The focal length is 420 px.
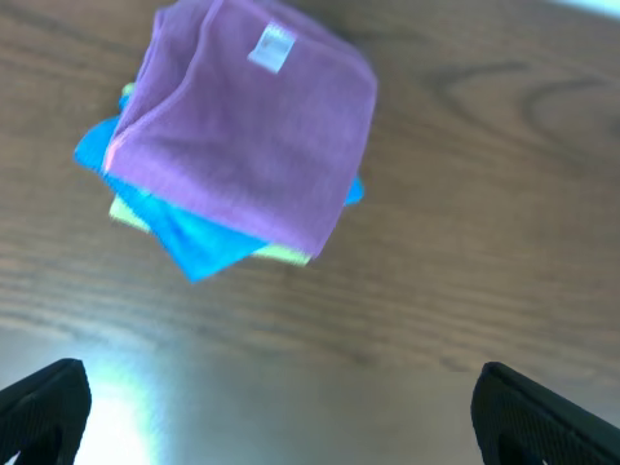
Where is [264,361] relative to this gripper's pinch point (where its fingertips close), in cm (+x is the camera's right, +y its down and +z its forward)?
(-2.9, 7.0, 24.2)

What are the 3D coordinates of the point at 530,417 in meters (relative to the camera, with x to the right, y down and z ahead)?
(0.039, 0.033, 0.077)

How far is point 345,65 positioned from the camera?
0.888 ft

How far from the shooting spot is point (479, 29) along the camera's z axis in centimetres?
38.7

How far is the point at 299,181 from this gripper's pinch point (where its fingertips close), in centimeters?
17.8

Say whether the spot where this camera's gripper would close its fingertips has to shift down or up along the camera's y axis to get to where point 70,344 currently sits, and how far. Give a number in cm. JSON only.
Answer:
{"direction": "down", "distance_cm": 5.0}

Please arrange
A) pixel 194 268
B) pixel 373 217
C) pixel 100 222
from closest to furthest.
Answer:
1. pixel 194 268
2. pixel 100 222
3. pixel 373 217

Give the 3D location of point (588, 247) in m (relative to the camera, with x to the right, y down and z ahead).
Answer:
(0.262, 0.014, 0.416)

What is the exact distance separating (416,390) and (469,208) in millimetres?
166

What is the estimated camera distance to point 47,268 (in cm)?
29.4

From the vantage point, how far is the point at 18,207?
11.38 inches

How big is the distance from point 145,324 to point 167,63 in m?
0.190

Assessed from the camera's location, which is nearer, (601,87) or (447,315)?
(447,315)

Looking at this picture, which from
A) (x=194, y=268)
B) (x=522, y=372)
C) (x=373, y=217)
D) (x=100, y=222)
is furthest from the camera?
(x=522, y=372)

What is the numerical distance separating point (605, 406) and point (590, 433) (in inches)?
17.72

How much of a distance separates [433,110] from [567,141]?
0.140 m

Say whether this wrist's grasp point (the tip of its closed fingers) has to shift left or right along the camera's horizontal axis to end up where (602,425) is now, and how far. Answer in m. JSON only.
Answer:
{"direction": "right", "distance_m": 0.054}

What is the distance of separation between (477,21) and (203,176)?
0.986ft

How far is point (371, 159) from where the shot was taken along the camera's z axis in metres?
0.359

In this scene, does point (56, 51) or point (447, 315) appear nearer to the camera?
point (56, 51)

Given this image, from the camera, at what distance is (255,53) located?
10.01 inches

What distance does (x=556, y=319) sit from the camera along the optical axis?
407mm

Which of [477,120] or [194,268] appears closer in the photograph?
[194,268]

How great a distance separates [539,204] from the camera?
40.2 cm

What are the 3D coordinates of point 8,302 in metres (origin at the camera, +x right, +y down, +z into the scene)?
(-0.221, 0.052, 0.287)

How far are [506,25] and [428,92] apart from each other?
4.07 inches

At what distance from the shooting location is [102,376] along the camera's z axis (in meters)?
0.304
